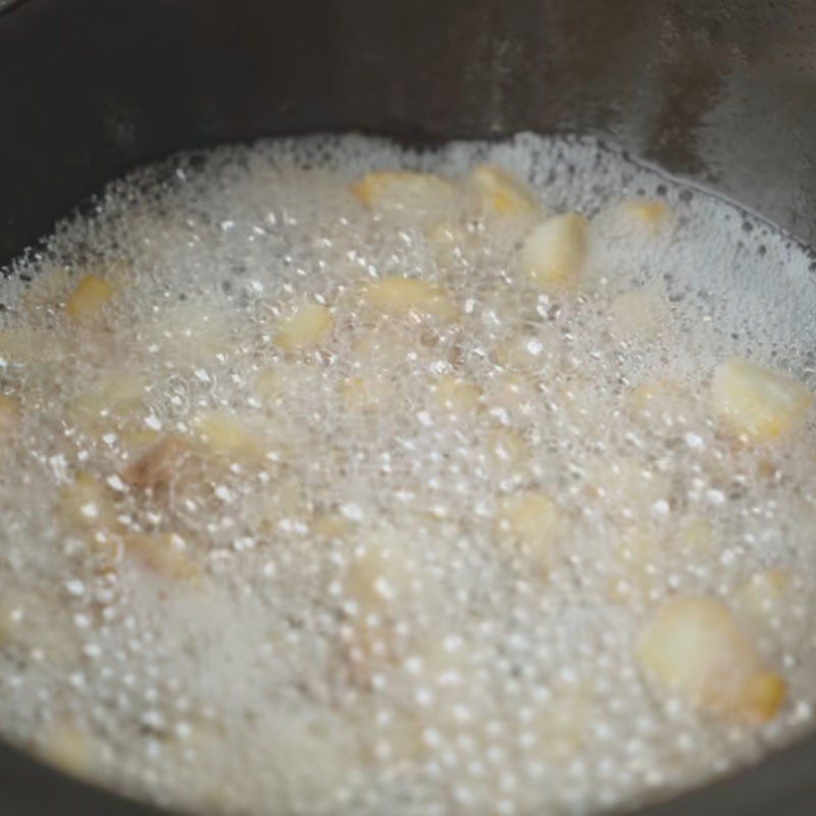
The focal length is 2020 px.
Prompt: What would a ruler say the pale yellow garlic chunk at (708, 660) is, lengthwise (inches)? Answer in a sentence.
Response: End to end, the pale yellow garlic chunk at (708, 660) spans about 1.1 in.

Prompt: How wide do my fingers need to spread to hold the pale yellow garlic chunk at (708, 660) (inches)? Answer in a sentence.
Response: The physical width of the pale yellow garlic chunk at (708, 660) comes out to 0.7 in.

